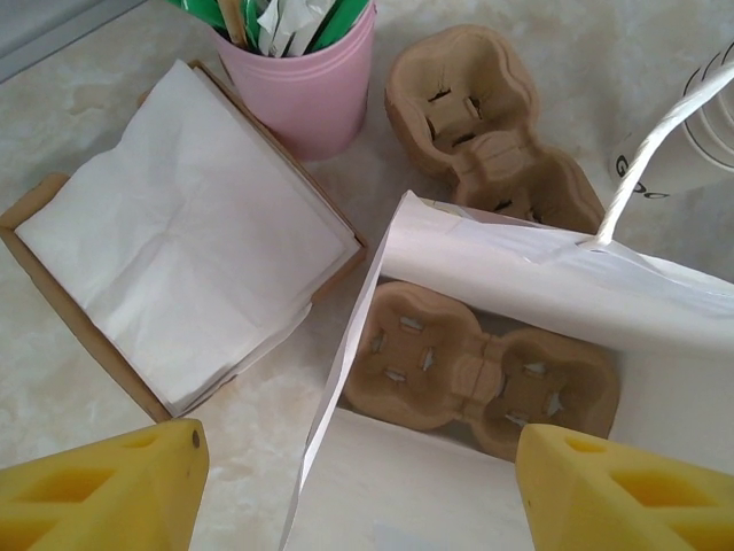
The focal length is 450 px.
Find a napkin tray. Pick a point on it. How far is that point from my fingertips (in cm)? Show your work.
Where the fingertips would meet: pixel (363, 444), depth ≈ 9.4 cm
Napkin tray: pixel (173, 251), depth ≈ 34.8 cm
Forward = object depth - fingertip depth = 34.8 - 9.4 = 25.4 cm
Right of the fingertips ≈ -14.4 cm
Down from the fingertips ≈ -5.5 cm
Straight-line distance = √(forward² + right² + down²) = √(25.4² + (-14.4)² + (-5.5)²) = 29.7 cm
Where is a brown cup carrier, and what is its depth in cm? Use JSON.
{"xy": [483, 367], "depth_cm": 34.7}
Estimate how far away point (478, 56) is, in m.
0.354
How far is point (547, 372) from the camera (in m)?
0.386
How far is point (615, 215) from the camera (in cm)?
12.4
